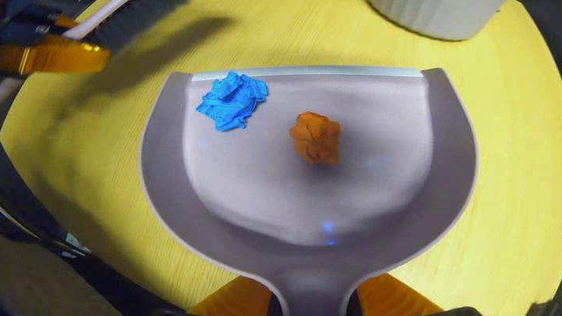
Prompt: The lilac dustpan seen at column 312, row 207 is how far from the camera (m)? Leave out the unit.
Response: 0.162

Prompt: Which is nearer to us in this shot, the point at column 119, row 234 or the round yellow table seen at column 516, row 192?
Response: round yellow table seen at column 516, row 192

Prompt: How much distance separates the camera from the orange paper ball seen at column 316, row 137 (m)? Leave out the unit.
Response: 0.170

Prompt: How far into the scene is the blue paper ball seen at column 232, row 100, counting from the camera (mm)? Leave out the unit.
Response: 179

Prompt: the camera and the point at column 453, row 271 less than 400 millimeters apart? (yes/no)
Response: Yes

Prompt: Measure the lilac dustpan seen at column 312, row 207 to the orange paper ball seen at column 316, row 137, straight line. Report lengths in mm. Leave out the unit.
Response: 54

